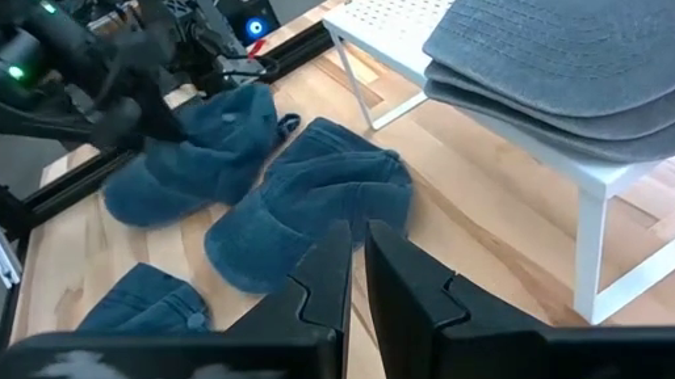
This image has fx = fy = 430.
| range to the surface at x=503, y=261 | 36 centimeters |
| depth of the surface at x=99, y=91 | 43 centimeters |
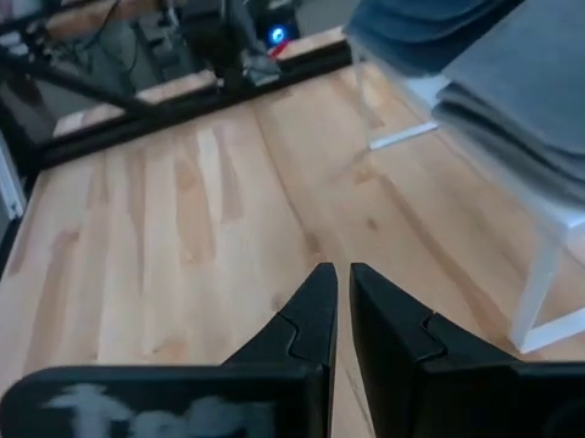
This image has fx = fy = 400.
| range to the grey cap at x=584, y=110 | 17 centimeters |
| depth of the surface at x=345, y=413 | 30 centimeters |
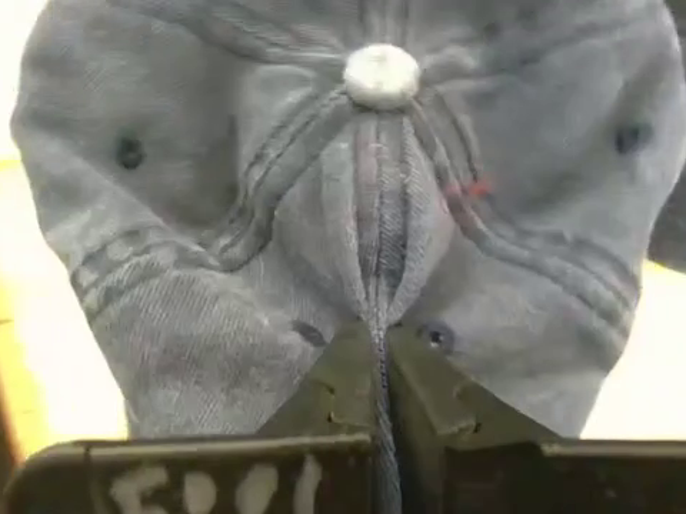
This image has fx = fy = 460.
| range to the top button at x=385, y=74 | 12 centimeters |
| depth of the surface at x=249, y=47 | 13 centimeters |
